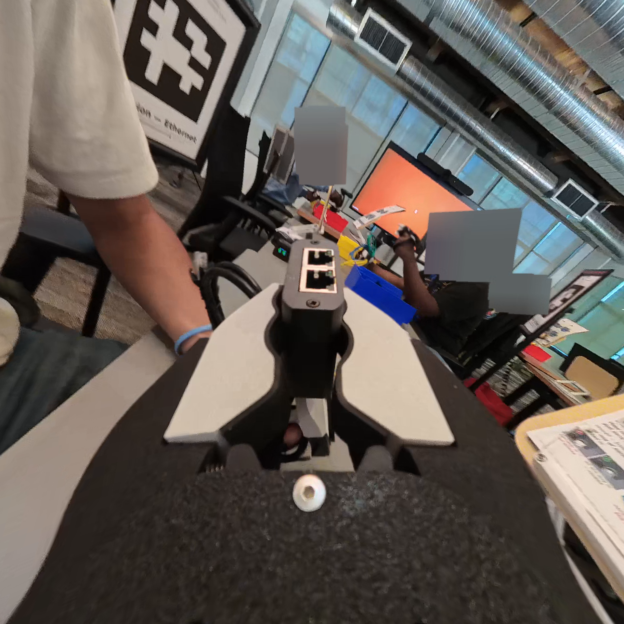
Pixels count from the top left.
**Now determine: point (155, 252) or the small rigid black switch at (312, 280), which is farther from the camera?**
My answer is point (155, 252).

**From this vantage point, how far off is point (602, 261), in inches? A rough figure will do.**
About 195 inches from the camera.

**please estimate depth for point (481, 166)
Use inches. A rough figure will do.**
It's roughly 181 inches from the lens.

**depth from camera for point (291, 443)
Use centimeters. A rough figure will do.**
It's about 21 centimeters away.

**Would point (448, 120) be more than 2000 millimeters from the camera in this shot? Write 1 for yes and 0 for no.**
1

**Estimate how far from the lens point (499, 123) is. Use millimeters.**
About 3949 millimeters.

